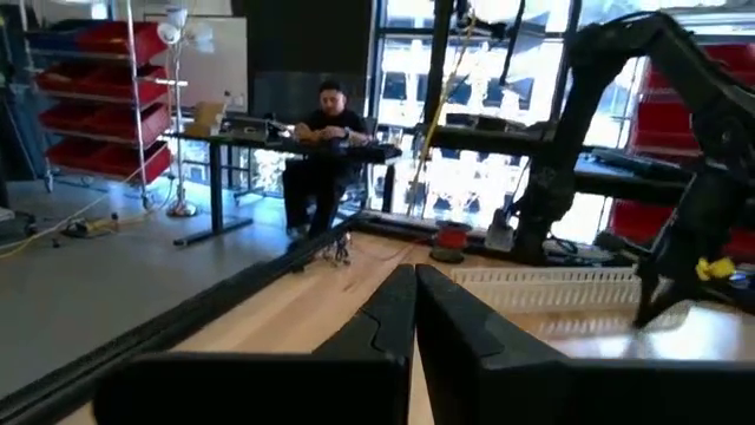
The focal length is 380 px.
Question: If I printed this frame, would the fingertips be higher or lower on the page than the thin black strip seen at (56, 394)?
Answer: Higher

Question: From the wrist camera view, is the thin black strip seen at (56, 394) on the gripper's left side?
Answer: Yes

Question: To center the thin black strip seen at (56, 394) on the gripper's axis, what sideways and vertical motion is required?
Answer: Left 10.9 inches, down 7.4 inches

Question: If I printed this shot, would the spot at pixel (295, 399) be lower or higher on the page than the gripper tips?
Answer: Lower

